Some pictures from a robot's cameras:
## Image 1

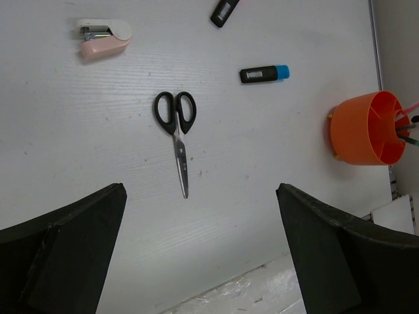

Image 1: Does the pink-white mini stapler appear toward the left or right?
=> Left.
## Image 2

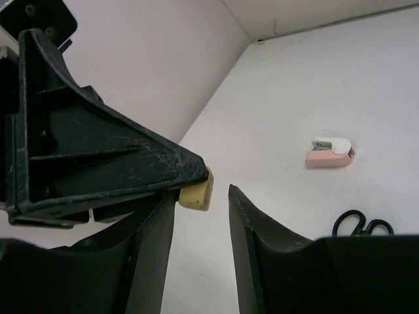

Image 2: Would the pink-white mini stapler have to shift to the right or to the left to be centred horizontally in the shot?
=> Left.
